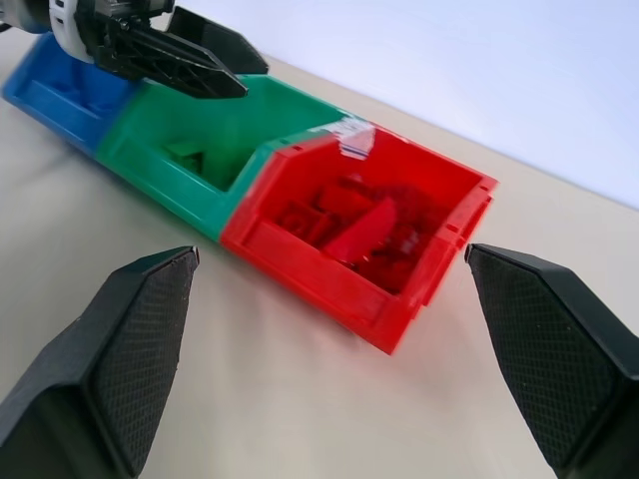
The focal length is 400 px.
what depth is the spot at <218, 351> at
Estimated at 8.1 inches.
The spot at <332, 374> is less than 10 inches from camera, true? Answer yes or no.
yes
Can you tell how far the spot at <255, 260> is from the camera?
Maybe 9.6 inches.
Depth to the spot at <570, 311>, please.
Estimated at 2.6 inches.
